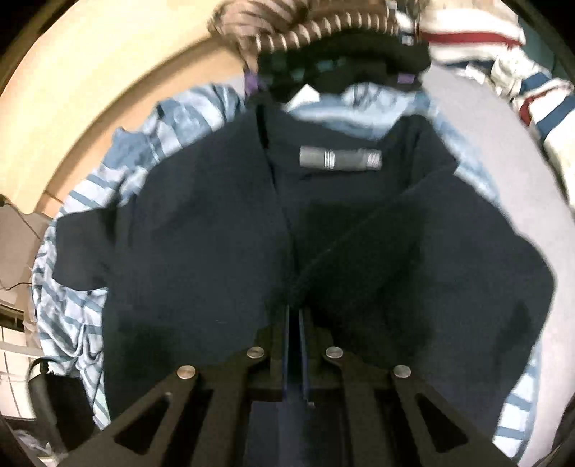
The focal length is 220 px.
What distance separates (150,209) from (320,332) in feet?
0.699

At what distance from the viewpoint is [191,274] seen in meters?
0.169

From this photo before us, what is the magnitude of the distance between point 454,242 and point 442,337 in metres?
0.066

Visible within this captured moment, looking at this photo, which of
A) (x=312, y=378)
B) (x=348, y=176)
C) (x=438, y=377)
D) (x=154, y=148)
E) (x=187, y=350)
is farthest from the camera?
(x=154, y=148)

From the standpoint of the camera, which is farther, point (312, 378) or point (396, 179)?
point (396, 179)

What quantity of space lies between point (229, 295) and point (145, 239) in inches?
4.80

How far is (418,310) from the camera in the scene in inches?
4.53

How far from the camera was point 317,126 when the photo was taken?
185 millimetres

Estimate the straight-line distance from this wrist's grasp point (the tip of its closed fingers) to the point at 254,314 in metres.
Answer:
0.030

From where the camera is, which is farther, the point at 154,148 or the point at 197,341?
the point at 154,148

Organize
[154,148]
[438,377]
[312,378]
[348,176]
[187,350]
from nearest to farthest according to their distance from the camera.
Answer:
[312,378], [438,377], [187,350], [348,176], [154,148]

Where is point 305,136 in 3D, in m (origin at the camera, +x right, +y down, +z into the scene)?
(0.017, -0.104, 0.186)

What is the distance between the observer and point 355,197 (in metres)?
0.165

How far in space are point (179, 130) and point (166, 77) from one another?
0.395ft

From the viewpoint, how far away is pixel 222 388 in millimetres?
60

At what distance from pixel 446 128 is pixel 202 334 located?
32.1cm

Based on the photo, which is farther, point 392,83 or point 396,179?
point 392,83

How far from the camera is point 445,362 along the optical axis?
9.7cm

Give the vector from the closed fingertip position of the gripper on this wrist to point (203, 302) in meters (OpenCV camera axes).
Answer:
(-0.065, 0.005, 0.027)

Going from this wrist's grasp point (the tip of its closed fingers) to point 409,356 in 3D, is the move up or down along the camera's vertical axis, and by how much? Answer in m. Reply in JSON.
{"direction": "down", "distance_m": 0.028}

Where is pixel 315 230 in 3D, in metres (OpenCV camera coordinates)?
(0.020, -0.013, 0.160)

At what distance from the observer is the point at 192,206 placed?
7.49 inches

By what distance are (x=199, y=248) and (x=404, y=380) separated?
171 mm

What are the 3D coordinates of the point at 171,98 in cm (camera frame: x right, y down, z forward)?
(-20.4, -26.3, 28.4)

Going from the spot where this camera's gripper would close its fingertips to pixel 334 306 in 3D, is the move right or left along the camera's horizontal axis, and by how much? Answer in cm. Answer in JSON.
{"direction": "right", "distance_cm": 2.7}

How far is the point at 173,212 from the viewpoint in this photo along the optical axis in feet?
0.635

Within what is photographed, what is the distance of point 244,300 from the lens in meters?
0.150
